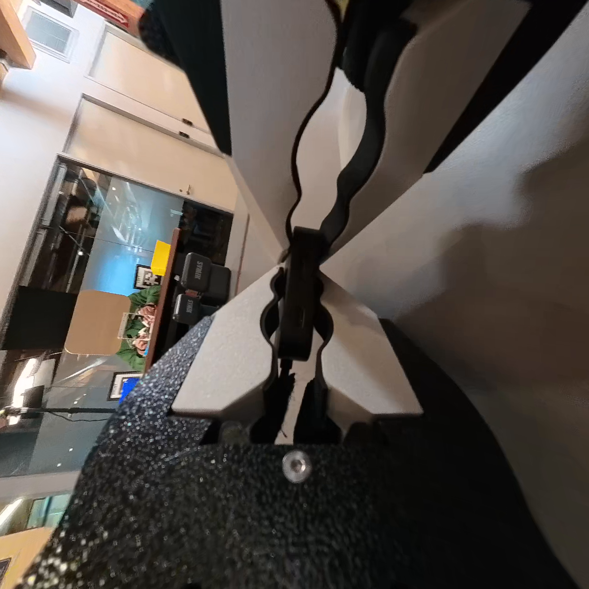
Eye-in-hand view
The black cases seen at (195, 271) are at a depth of 45.9 cm.
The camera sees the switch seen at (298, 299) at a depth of 10.3 cm.
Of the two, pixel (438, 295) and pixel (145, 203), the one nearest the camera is pixel (438, 295).
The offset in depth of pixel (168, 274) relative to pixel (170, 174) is -225.6 cm.
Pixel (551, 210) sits 7.7 cm from the camera.
